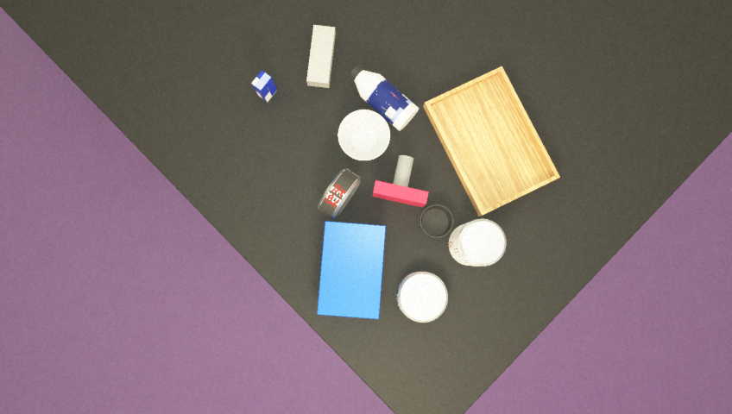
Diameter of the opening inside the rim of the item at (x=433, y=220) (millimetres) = 54
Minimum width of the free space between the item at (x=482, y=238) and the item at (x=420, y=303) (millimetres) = 44
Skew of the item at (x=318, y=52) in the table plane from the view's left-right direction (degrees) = 84
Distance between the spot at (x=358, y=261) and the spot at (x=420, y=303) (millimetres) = 131
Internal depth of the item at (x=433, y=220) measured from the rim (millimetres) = 21
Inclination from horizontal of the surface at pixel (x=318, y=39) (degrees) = 0
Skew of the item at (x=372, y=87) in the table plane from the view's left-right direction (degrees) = 42
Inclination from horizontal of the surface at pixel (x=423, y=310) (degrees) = 0
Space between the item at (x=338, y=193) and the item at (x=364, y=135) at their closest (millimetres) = 23
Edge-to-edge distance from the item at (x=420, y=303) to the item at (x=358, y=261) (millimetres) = 31
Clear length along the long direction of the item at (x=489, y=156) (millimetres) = 208
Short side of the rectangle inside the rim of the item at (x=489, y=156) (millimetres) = 140
